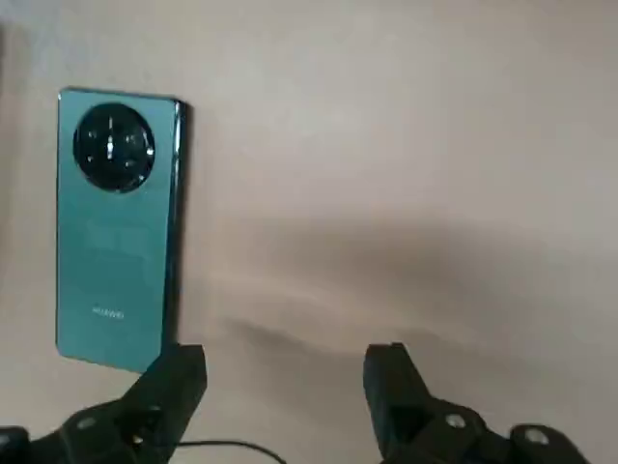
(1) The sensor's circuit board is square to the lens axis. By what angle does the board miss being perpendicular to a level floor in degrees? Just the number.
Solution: 78
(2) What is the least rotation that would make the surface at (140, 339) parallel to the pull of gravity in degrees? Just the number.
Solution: 89
